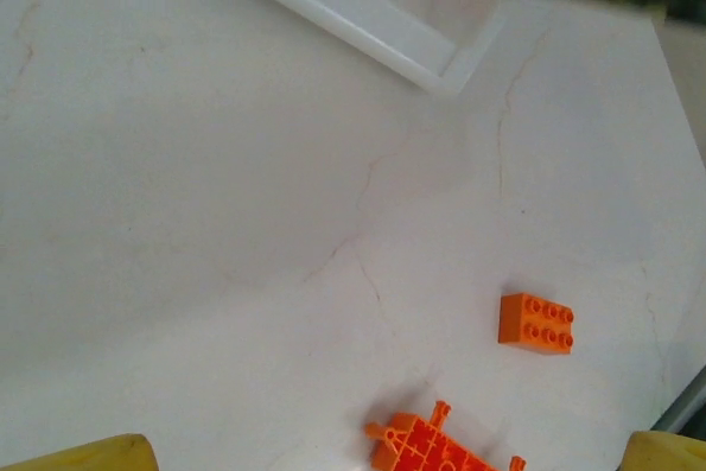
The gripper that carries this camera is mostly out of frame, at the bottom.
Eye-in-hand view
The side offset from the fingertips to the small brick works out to 95 millimetres to the right.
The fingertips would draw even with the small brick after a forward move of 183 millimetres.
